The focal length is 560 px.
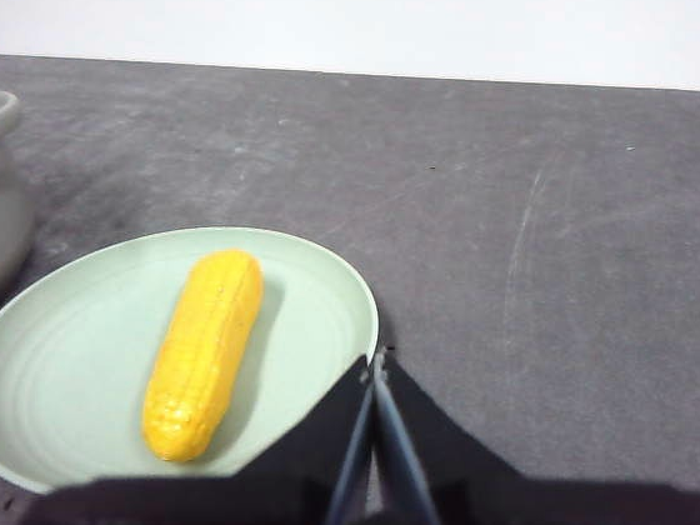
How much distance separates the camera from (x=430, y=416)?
97 mm

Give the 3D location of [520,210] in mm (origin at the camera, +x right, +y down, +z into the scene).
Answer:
(137, -42, 446)

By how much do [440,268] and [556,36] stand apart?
472 mm

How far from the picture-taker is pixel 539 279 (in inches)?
14.47

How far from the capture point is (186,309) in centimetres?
28.7

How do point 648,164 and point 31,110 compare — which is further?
point 31,110

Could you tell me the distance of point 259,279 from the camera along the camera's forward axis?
32.8cm

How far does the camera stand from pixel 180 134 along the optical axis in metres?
0.59

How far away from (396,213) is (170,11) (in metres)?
0.53

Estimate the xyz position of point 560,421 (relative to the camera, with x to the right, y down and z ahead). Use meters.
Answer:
(0.102, 0.077, 0.270)

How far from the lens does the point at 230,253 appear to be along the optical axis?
1.083 ft

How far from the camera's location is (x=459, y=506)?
2.39 inches

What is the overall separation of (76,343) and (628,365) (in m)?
0.30

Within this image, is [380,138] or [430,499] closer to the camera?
[430,499]

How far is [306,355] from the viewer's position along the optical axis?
1.002 ft

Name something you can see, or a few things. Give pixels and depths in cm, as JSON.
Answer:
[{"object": "plate", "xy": [301, 324], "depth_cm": 32.7}, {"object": "corn", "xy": [204, 349], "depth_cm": 26.4}]

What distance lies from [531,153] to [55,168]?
0.44m

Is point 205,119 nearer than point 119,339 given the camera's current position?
No
